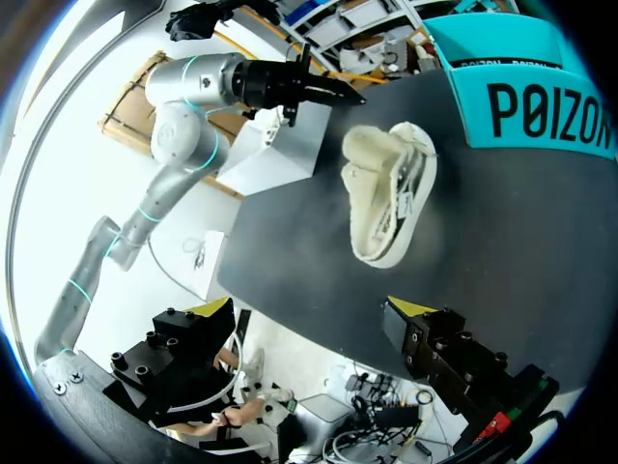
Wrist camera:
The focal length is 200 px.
| line length pixel (x=479, y=291) to pixel (x=139, y=212) (millimetres) | 563 |
| pixel (x=473, y=199) camera range (millimetres) | 228 |
| pixel (x=479, y=291) camera distance (millimetres) | 186 |
| pixel (x=214, y=134) → pixel (x=473, y=199) length (millimetres) | 433 |
